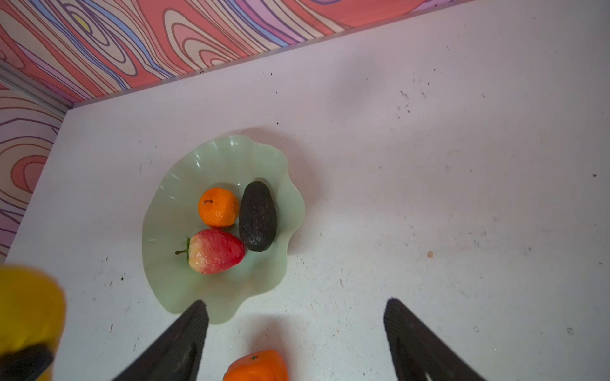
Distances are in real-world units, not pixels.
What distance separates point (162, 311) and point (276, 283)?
8.21 inches

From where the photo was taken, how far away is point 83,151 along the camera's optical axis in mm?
499

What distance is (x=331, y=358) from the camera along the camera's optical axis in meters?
0.250

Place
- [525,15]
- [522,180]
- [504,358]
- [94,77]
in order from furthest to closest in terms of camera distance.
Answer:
[94,77], [525,15], [522,180], [504,358]

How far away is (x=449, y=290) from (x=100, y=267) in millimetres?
536

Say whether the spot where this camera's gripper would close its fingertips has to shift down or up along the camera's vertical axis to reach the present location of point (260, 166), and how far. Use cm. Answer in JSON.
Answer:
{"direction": "up", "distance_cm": 8.1}

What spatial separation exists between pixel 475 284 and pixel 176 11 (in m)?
0.625

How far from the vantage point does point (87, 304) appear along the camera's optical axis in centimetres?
35.8

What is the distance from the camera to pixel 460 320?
0.759 feet

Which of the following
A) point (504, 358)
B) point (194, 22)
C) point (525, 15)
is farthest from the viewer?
point (194, 22)

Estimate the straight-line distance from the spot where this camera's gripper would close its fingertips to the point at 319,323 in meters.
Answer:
0.203

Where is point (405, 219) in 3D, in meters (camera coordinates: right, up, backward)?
(0.144, -0.038, -0.278)

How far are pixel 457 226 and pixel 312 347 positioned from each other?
22.5 centimetres

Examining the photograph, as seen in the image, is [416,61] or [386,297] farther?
[416,61]

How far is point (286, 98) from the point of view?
1.299 feet

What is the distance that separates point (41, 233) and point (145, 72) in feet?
1.302

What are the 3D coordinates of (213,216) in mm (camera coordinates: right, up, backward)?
(-114, -36, -302)

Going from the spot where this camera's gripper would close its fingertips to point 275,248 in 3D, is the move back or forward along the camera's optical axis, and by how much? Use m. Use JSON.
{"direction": "forward", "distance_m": 0.182}

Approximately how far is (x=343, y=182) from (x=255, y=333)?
0.738 ft

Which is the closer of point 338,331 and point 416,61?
point 338,331

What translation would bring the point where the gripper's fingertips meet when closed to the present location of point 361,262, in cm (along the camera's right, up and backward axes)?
(8.7, -3.8, -18.0)

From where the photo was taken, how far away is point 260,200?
29.1 cm

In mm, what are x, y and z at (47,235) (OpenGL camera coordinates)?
(-507, -90, -437)

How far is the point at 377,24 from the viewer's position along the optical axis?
411 mm

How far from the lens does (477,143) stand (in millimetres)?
287

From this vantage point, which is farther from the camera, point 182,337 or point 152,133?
point 152,133

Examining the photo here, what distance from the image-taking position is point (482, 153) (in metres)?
0.281
